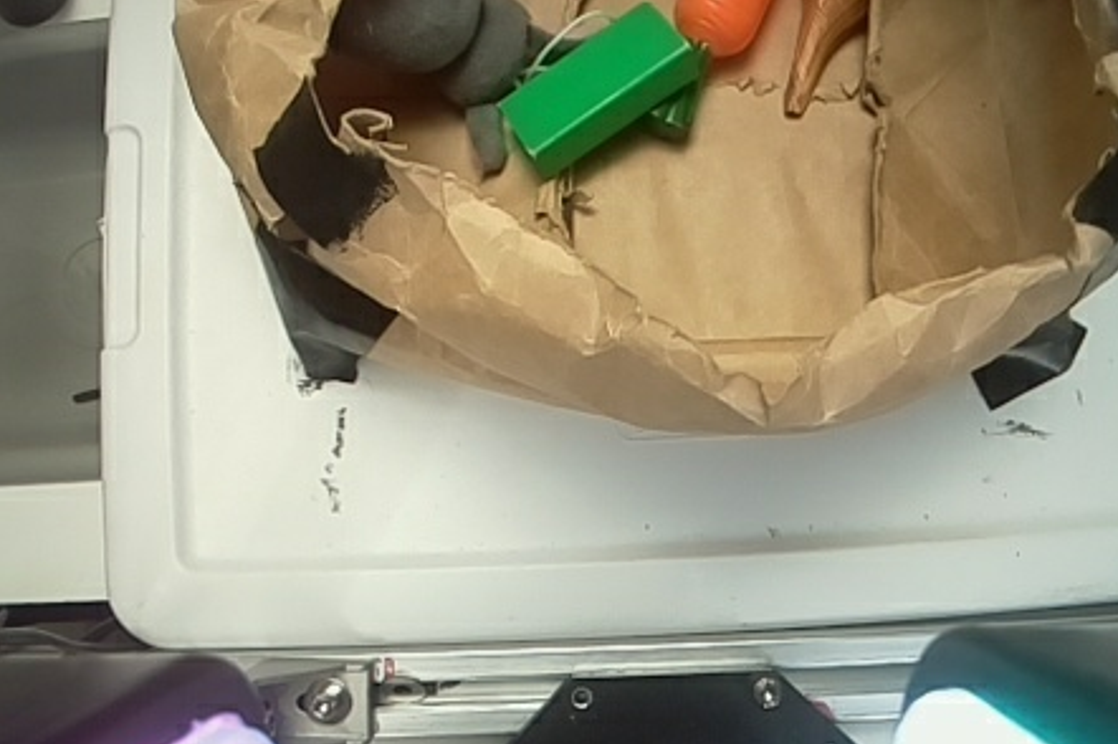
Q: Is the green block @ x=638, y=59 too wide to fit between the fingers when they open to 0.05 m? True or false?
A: false
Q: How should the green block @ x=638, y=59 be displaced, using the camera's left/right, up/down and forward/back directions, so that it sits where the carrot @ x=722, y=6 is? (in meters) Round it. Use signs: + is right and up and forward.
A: (0.03, 0.02, 0.01)
